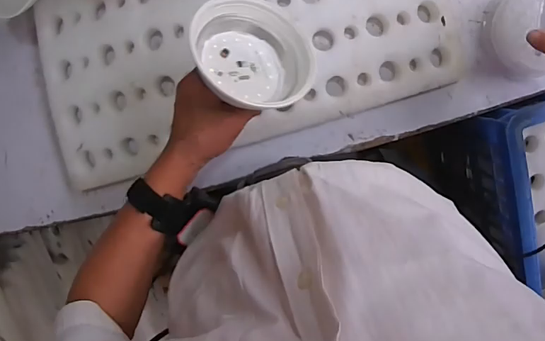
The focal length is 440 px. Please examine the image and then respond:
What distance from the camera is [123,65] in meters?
0.531

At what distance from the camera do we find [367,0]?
0.499m

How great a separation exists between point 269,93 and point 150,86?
0.212 meters

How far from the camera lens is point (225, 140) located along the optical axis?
1.331 feet

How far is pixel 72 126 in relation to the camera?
21.68 inches

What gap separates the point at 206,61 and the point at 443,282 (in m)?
0.262

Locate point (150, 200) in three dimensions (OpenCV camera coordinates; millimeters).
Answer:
(-114, 31, 397)

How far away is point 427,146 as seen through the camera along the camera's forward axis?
873 mm

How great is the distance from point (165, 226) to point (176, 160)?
0.067 meters

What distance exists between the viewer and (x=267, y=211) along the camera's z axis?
12.97 inches

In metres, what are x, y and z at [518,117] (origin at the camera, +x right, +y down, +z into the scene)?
(0.294, -0.056, 0.462)

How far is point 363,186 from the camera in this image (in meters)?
0.353

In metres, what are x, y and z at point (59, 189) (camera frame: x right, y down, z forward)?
(-0.319, 0.043, 0.596)

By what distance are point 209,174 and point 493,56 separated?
0.421m

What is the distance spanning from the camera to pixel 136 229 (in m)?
0.384

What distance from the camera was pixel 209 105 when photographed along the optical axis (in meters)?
0.398
